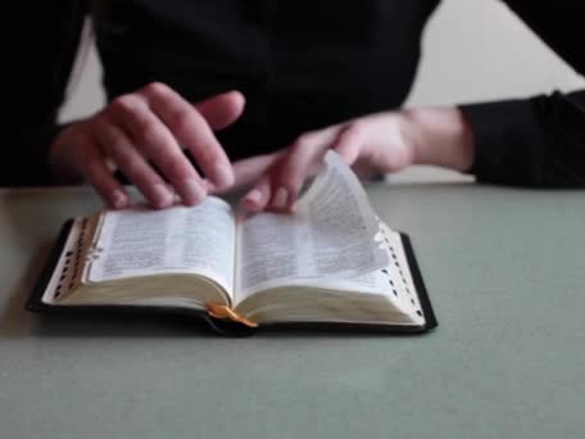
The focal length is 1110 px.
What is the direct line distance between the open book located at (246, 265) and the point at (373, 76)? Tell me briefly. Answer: Approximately 12.3 inches.
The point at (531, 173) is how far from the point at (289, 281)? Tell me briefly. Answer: 10.9 inches
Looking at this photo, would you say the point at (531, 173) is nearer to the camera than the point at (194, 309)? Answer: no
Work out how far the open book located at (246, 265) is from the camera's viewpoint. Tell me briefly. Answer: It's 26.3 inches away.
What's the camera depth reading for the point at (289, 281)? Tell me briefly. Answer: Roughly 24.7 inches.
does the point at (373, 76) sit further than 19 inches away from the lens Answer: yes
